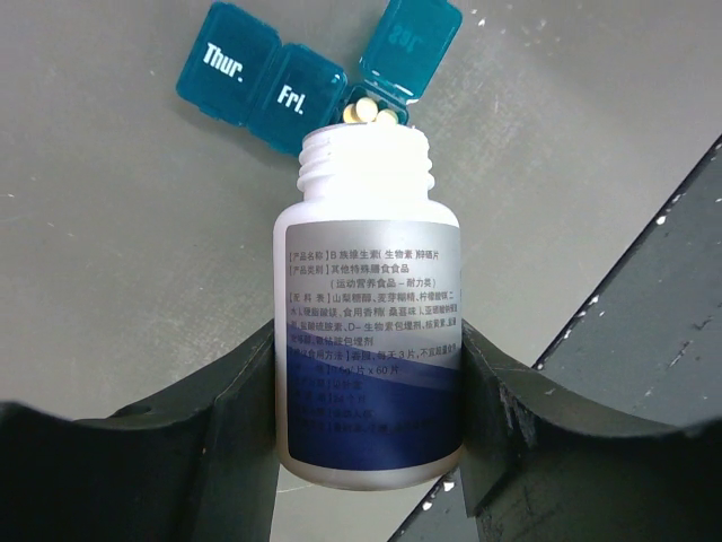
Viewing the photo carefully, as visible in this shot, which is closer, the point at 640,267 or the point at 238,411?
the point at 238,411

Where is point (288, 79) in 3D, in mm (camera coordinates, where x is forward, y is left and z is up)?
(171, 31, 75)

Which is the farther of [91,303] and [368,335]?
[91,303]

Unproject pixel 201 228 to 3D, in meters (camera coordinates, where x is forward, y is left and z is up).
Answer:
(0.203, 0.076, 0.020)

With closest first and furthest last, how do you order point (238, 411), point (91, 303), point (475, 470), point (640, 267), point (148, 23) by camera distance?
point (238, 411)
point (475, 470)
point (148, 23)
point (91, 303)
point (640, 267)

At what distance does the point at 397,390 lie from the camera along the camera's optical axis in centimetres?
9.8

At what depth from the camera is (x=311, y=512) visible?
0.805 ft

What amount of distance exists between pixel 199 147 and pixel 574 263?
19.5 centimetres

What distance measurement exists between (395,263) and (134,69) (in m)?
0.159

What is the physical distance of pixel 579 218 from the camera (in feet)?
0.742

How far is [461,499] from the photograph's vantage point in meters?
0.254

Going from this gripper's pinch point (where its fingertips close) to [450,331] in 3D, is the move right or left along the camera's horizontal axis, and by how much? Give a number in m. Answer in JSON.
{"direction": "right", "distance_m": 0.019}

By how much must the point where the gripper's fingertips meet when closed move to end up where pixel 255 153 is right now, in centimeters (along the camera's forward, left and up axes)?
(4.9, 5.1, 7.3)

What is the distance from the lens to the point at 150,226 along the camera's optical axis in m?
0.199

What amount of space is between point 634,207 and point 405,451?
0.200m

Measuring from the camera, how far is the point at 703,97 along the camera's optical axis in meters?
0.220

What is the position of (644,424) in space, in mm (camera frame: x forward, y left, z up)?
(67, -43, -23)

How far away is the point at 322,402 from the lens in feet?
0.325

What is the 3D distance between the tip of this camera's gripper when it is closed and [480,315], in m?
0.101

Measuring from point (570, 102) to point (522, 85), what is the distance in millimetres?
26

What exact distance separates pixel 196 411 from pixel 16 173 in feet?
0.597

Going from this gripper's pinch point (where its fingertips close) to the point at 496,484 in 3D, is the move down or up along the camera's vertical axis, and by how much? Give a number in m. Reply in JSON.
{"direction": "down", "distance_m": 0.024}

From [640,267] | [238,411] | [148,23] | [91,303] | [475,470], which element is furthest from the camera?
[640,267]

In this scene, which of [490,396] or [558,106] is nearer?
[490,396]

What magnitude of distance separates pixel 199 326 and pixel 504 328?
6.16 inches

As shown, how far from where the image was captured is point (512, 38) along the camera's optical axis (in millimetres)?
202

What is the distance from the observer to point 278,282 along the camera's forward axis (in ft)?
0.361
